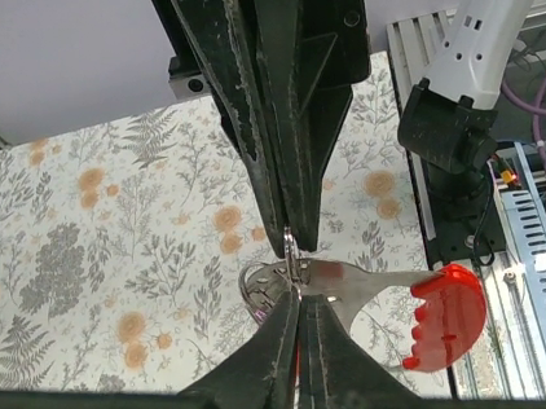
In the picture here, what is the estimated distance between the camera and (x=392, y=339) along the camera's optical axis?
0.507 m

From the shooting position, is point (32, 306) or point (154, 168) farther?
point (154, 168)

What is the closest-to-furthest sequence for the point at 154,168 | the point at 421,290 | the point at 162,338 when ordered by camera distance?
the point at 421,290 < the point at 162,338 < the point at 154,168

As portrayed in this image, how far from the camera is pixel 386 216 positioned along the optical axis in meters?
0.592

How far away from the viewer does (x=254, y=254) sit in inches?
24.58

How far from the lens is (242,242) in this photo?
63.9 centimetres

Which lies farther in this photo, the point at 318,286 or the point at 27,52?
the point at 27,52

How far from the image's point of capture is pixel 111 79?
0.862m

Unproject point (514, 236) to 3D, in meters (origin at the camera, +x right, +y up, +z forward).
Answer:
(0.262, -0.034, 0.526)

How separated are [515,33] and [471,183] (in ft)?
0.532

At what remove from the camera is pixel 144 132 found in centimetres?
82.2

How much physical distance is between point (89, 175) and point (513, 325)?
64.0 centimetres

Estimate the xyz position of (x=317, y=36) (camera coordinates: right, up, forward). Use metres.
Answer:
(0.016, 0.058, 0.177)

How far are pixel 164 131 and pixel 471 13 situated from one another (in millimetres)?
507

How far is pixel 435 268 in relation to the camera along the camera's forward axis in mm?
539

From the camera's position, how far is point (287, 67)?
0.461 ft

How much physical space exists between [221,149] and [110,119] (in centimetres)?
29.7

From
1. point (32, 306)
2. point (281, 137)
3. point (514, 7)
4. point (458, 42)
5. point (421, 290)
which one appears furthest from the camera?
point (32, 306)

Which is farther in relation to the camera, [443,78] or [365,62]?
[443,78]

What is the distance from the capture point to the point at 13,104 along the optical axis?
90.4 cm

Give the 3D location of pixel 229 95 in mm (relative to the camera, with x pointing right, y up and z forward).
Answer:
(-12, 30, 145)

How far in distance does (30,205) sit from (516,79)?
0.737 m

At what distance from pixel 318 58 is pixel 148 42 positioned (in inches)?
27.38
